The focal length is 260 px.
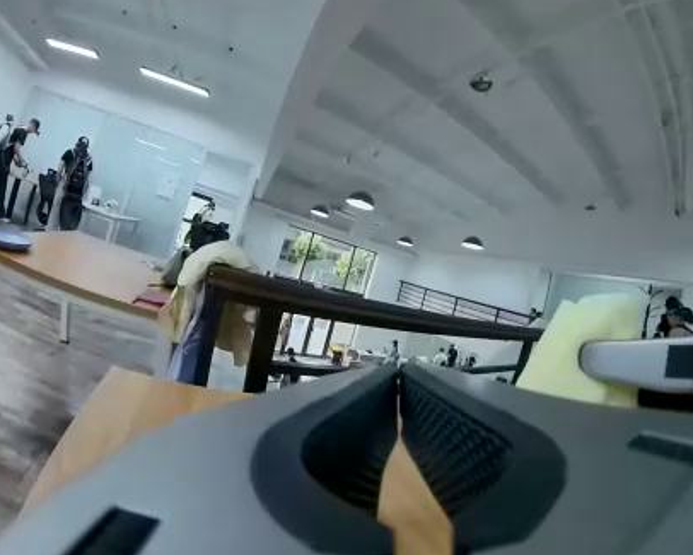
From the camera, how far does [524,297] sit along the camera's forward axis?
17.915 feet

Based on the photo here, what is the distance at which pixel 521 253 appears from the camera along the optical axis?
523.8 cm

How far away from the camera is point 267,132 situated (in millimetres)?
4500

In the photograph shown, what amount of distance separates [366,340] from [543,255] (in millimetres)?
5021

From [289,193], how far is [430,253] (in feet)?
13.530

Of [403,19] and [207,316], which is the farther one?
[403,19]

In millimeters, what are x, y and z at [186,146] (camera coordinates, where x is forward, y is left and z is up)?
(4115, 3040, 2288)

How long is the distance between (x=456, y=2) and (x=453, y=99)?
153.9 cm

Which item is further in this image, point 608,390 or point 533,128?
point 533,128

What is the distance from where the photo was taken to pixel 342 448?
0.247 ft

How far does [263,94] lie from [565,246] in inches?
277.21

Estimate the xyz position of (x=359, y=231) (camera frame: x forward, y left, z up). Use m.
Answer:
(6.954, -0.334, 1.255)

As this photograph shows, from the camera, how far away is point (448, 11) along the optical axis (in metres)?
1.541

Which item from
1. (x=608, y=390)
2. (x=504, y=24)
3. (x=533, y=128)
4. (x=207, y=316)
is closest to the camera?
(x=608, y=390)

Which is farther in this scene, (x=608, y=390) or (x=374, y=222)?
(x=374, y=222)

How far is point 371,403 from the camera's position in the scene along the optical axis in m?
0.091

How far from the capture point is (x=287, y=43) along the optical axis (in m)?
2.695

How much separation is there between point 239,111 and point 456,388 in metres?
5.528

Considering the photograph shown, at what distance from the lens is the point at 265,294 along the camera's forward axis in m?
0.672

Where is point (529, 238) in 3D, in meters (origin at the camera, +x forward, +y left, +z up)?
(5.130, -4.365, 0.840)

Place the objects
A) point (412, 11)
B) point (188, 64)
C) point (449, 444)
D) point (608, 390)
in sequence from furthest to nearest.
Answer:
point (188, 64), point (412, 11), point (608, 390), point (449, 444)

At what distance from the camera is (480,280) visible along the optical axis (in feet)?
19.954

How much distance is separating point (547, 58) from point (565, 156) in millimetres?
2018
